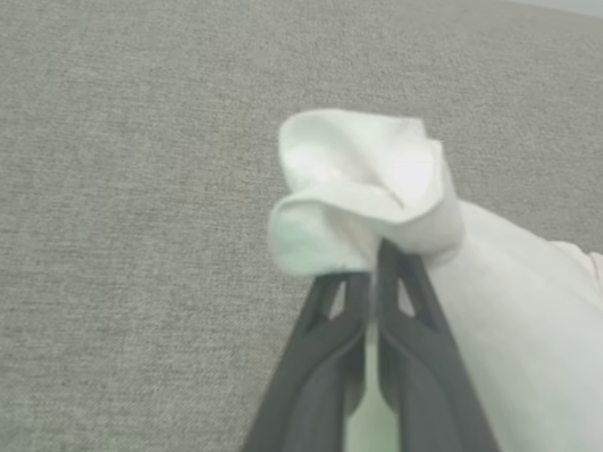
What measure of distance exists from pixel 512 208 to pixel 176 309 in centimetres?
14.4

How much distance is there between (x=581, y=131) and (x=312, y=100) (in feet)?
0.480

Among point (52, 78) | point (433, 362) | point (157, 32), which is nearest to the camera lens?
point (433, 362)

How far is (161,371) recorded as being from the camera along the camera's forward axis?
17.6 centimetres

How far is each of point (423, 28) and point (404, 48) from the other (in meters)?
0.033

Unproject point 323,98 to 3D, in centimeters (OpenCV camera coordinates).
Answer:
(1.1, -6.3, 27.1)

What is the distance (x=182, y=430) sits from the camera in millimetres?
166

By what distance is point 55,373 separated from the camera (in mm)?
174

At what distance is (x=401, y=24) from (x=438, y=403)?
31.5cm

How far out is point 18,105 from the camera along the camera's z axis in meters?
0.247

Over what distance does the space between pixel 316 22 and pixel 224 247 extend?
0.593 ft

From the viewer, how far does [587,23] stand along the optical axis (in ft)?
1.276

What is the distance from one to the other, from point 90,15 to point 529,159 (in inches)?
9.42

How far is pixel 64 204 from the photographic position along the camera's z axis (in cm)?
21.4

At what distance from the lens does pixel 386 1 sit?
1.188 feet

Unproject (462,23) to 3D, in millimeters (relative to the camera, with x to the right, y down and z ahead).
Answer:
(107, -136, 354)

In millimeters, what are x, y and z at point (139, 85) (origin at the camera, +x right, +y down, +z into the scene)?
(-73, -64, 265)

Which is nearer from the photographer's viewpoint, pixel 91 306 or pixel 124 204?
pixel 91 306

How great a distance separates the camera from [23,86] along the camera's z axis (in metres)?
0.256

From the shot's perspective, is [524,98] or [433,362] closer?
[433,362]

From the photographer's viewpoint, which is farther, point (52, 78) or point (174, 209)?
point (52, 78)

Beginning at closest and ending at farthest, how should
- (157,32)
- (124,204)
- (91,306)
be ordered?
1. (91,306)
2. (124,204)
3. (157,32)

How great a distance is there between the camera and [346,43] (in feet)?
1.033
